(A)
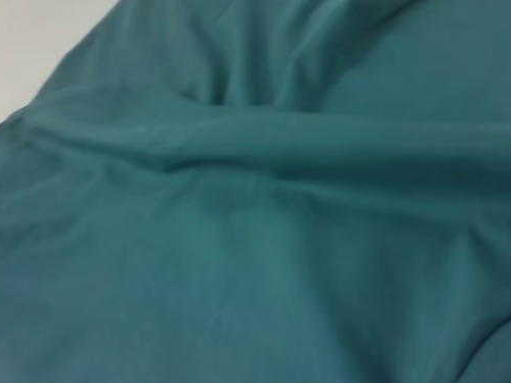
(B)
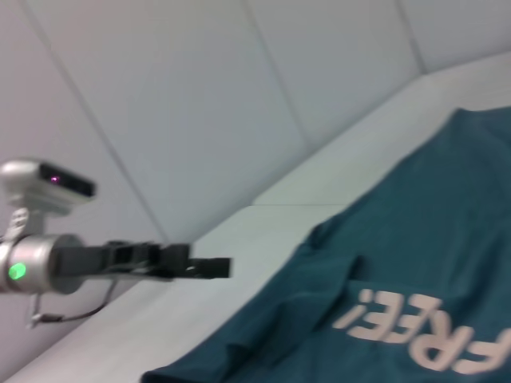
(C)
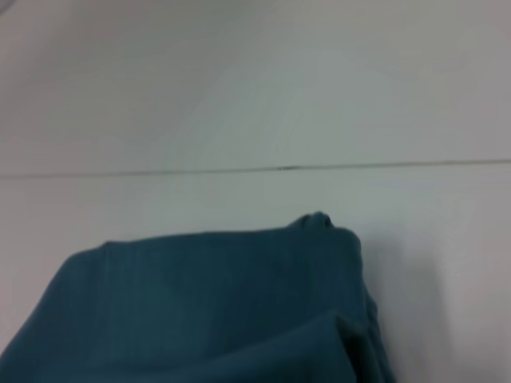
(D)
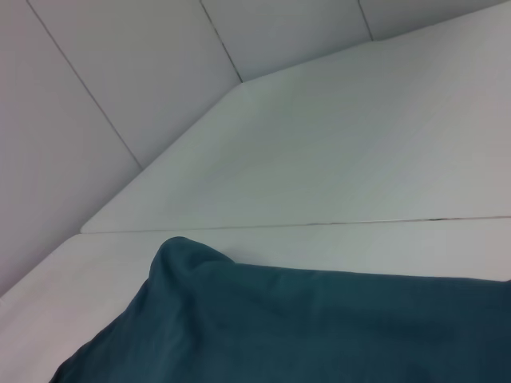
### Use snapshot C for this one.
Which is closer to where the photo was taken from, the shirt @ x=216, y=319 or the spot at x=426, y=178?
the shirt @ x=216, y=319

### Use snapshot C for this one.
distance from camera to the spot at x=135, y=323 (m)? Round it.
0.27 m

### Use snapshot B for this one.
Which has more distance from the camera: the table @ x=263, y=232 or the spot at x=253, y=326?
the table @ x=263, y=232

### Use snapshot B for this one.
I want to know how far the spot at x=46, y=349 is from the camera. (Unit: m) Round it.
0.83 m

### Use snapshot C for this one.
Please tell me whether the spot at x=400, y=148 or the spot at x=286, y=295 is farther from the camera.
the spot at x=400, y=148

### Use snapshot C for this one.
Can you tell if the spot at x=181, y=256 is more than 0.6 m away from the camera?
no

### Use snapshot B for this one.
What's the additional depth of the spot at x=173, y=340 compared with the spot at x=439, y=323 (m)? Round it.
0.22 m

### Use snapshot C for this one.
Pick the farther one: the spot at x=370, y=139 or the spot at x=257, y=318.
the spot at x=370, y=139

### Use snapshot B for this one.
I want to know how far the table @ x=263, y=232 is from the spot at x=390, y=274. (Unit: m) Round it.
0.33 m

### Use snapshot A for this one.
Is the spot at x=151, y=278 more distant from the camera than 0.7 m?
no

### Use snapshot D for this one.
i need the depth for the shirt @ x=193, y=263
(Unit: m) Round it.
0.51 m

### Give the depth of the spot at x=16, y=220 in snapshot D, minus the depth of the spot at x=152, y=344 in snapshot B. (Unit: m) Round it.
0.25 m

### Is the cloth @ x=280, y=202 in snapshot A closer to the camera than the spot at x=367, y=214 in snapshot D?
yes

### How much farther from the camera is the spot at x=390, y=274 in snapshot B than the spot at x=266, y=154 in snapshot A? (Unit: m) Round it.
0.11 m

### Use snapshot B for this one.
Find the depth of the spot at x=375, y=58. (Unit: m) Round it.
1.17 m

